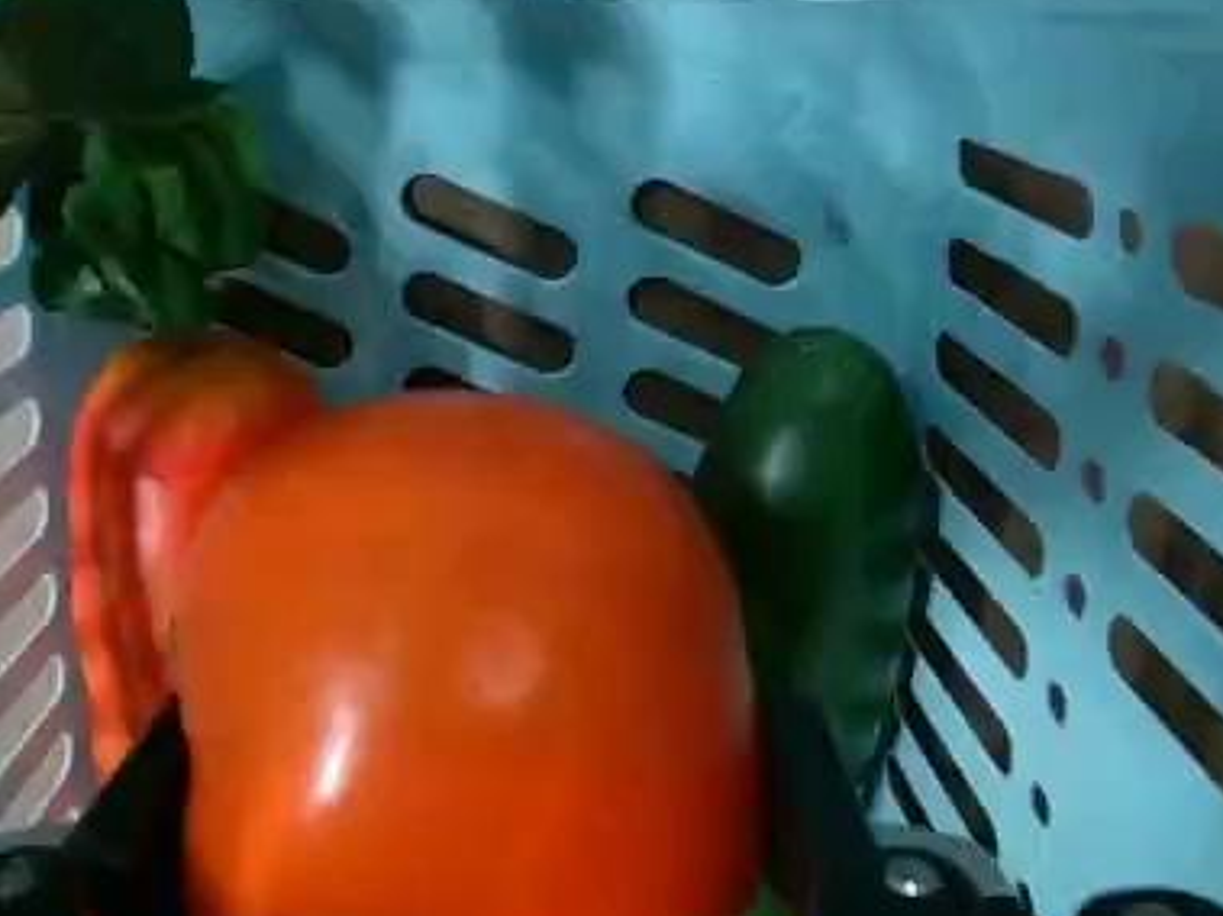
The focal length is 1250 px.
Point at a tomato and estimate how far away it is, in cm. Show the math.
Location: (469, 685)
Endpoints: (193, 745), (754, 715)
Apparent span = sqrt((754 - 193)^2 + (745 - 715)^2) = 562 px
Real span ≈ 5.8 cm
Distance from the camera = focal length * real span / apparent span = 1250 * 5.8 / 562 = 12.9 cm
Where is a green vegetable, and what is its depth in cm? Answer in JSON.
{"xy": [59, 95], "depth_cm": 17.7}
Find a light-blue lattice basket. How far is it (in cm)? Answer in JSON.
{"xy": [1105, 46], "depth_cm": 14.4}
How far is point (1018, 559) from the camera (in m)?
0.18
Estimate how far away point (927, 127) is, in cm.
21.1
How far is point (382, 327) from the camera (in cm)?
23.3
